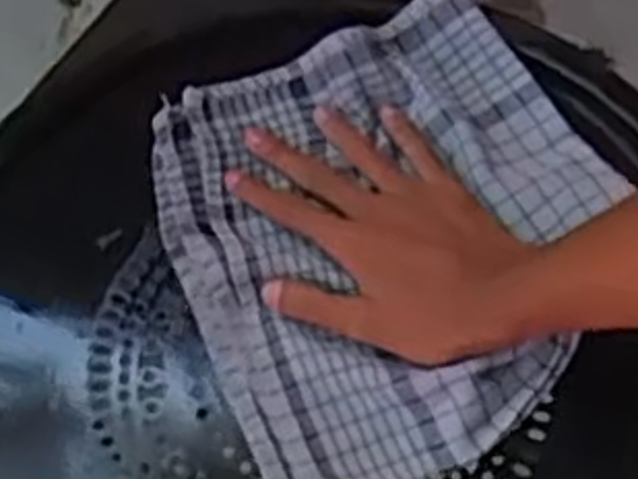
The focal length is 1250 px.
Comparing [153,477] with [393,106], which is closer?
[153,477]

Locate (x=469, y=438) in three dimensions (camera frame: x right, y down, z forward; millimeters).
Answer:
(75, 99, 618)

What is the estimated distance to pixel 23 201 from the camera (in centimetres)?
68.3

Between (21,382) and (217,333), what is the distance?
102mm

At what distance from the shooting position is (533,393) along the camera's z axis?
0.629 metres

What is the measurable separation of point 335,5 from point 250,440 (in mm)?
261

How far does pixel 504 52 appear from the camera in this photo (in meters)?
0.701

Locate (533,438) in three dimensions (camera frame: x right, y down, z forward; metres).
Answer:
(0.108, 0.100, 0.624)

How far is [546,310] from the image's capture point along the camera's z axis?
0.543m

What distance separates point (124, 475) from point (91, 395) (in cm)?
4.6

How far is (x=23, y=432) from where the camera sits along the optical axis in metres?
0.638

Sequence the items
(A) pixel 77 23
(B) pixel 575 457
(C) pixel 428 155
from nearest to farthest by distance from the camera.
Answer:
(B) pixel 575 457 < (C) pixel 428 155 < (A) pixel 77 23

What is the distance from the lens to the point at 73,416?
0.642 meters

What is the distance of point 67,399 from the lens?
646 millimetres

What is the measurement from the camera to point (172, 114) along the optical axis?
705mm

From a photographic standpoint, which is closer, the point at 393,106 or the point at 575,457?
the point at 575,457

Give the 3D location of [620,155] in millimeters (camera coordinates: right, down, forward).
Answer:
(166, -46, 680)

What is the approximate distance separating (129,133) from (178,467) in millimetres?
192

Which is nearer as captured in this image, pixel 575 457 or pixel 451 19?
pixel 575 457

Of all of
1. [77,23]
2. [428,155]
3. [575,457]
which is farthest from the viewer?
[77,23]

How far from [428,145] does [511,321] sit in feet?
0.486

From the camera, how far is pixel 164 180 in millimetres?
696

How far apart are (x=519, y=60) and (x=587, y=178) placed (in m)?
0.086
